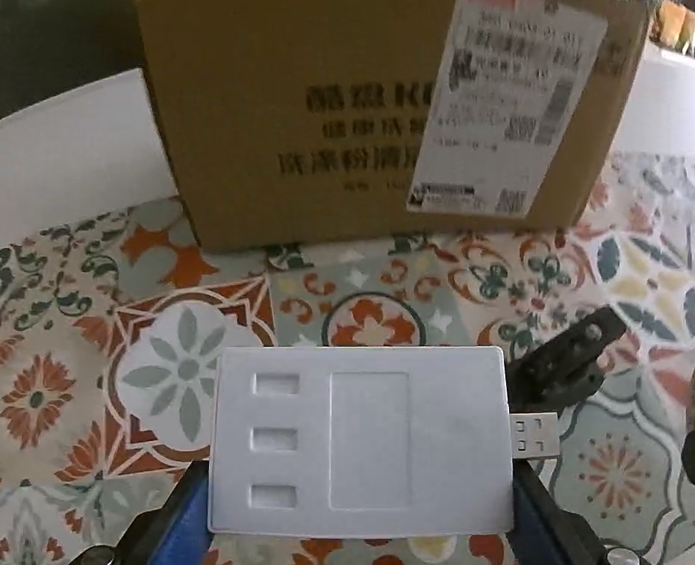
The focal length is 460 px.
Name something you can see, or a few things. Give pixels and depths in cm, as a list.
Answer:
- flat white USB hub (360, 440): 10.3 cm
- cardboard box (387, 96): 19.3 cm

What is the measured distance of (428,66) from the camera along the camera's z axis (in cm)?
18.2

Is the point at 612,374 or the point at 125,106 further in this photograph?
the point at 125,106

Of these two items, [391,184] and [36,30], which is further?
[36,30]

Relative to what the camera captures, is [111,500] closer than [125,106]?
Yes

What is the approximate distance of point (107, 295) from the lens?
245 mm

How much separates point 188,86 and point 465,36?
0.387ft

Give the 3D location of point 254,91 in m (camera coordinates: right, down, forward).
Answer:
(-0.040, -0.083, 0.184)

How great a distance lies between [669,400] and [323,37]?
0.792 ft

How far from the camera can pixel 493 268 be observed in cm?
25.2

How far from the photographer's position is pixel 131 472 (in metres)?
0.178

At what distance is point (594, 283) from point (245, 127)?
209 mm

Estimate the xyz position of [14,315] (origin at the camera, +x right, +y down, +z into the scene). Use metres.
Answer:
(-0.214, 0.013, 0.239)

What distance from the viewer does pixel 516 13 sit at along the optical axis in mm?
163

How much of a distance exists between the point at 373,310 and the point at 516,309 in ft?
0.251

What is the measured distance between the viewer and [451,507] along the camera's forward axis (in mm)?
95

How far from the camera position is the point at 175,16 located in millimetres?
152

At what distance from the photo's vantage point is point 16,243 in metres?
0.285
